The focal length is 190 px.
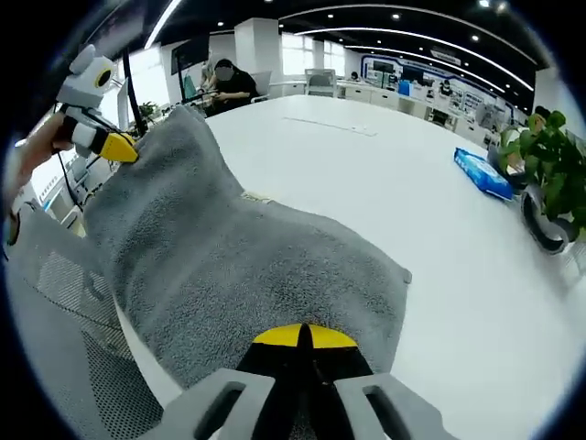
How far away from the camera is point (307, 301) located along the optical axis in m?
0.123

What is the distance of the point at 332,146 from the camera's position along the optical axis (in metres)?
0.354

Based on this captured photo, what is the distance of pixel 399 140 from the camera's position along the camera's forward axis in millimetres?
403

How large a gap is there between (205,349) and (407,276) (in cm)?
17.1

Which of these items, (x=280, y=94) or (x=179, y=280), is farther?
(x=280, y=94)

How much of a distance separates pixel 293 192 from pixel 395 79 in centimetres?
613.9

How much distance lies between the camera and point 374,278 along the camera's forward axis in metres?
0.132

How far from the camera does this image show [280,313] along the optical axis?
0.391 ft

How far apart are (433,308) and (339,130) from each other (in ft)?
1.470

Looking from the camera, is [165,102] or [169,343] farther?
[165,102]

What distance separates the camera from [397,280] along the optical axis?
0.133 meters

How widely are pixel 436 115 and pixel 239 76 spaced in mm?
4788

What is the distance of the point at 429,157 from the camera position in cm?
34.6

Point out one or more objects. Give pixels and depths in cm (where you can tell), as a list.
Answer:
- towel (230,266): 14.7 cm
- grey mesh chair (64,311)
- blue packet (482,172)
- potted plant (549,175)

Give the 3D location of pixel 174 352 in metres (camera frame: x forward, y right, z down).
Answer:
(0.100, -0.094, 0.088)

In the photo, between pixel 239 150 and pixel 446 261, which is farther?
pixel 239 150

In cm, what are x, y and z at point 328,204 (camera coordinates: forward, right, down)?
(22.3, 3.2, -3.3)

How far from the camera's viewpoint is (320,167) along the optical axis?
28.9 cm
